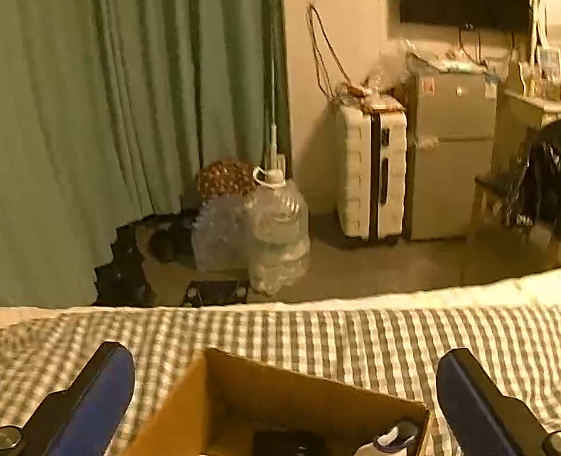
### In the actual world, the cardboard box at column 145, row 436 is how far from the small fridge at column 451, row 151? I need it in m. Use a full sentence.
The distance from the cardboard box at column 145, row 436 to the small fridge at column 451, row 151 is 1.78 meters.

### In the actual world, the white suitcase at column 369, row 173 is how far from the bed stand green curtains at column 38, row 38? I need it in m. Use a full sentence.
The distance from the white suitcase at column 369, row 173 to the bed stand green curtains at column 38, row 38 is 1.42 meters.

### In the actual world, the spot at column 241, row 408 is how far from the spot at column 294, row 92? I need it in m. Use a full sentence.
The distance from the spot at column 241, row 408 to the spot at column 294, row 92 is 1.86 meters.

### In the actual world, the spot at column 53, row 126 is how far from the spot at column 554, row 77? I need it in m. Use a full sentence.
The distance from the spot at column 53, row 126 to the spot at column 554, row 77 is 2.27 meters.

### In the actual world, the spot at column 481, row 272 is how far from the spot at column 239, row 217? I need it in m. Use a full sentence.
The distance from the spot at column 481, row 272 to the spot at column 239, row 217 is 1.04 meters.

